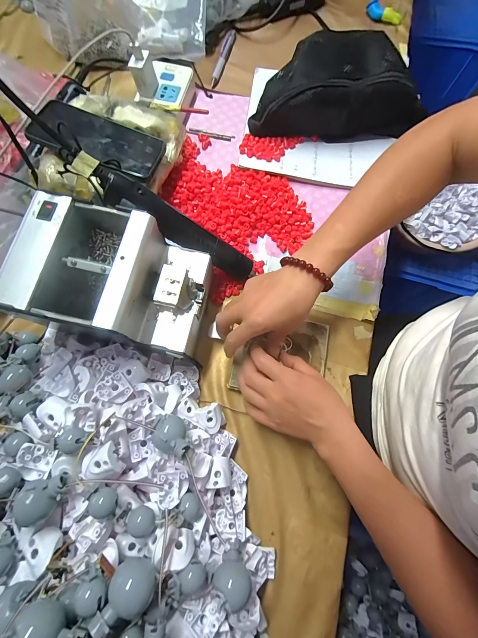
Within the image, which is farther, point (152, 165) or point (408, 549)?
point (152, 165)

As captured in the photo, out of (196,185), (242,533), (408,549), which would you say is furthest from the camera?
(196,185)

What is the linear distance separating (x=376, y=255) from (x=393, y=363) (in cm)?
18.1

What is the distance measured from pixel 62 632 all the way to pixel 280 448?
0.826 ft

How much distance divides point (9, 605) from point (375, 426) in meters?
0.384

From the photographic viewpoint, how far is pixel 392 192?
0.931ft

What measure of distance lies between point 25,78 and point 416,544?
78.0 centimetres

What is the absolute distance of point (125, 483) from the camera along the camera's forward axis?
301 mm

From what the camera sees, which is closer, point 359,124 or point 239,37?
point 359,124

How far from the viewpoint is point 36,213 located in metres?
0.292

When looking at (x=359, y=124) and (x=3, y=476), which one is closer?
(x=3, y=476)

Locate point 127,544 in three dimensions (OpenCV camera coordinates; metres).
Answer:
(-0.110, 0.220, 0.292)

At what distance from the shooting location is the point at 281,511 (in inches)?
14.55

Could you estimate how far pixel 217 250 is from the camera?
0.379 meters

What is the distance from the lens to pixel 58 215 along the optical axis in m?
0.292

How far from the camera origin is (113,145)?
39.7 centimetres

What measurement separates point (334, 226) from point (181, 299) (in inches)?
7.05

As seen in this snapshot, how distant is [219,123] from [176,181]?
0.492 ft

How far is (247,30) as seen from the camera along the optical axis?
0.576 metres

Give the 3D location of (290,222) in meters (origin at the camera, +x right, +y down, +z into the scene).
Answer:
(0.079, -0.149, 0.445)

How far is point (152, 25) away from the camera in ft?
1.782

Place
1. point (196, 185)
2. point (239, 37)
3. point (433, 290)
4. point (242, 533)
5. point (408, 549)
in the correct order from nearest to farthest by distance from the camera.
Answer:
point (408, 549)
point (242, 533)
point (196, 185)
point (239, 37)
point (433, 290)

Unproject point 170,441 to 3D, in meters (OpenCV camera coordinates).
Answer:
(-0.069, 0.122, 0.295)
